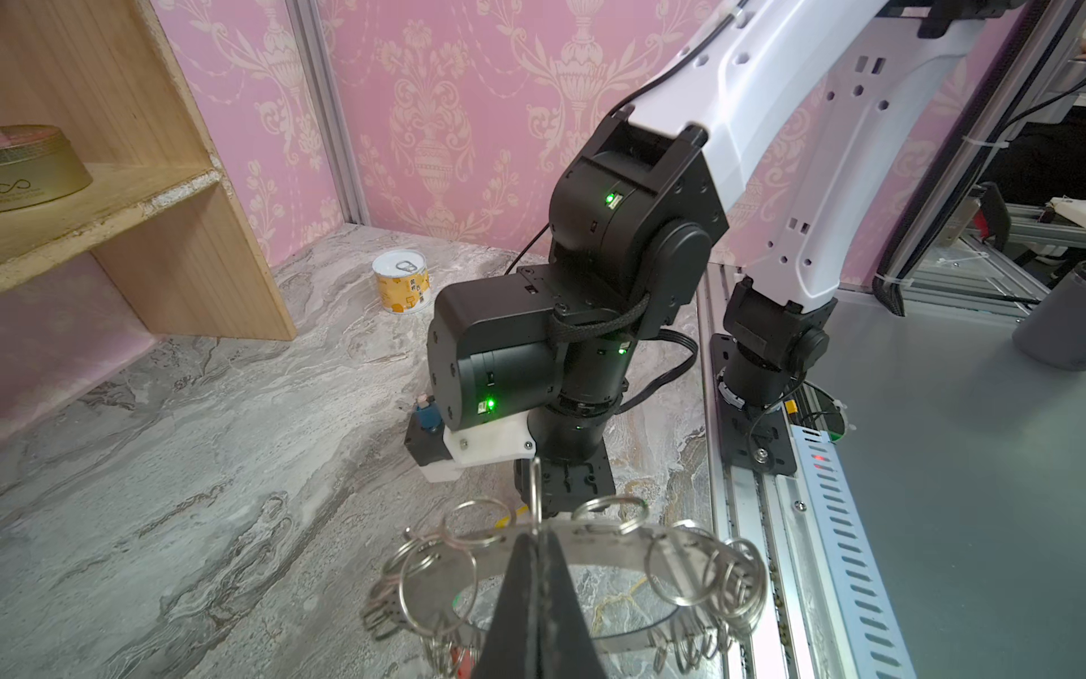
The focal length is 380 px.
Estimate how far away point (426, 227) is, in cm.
83.8
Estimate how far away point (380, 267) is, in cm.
55.1
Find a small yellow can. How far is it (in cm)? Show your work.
Pixel: (401, 272)
Edges: (395, 250), (412, 312)
Size in the image = sqrt((412 - 395)^2 + (312 - 250)^2) = 64 px
Actual size ≈ 9.1 cm
Distance from the camera = focal length * actual size / size in the image = 380 * 9.1 / 64 = 54.0 cm
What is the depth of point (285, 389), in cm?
45.8
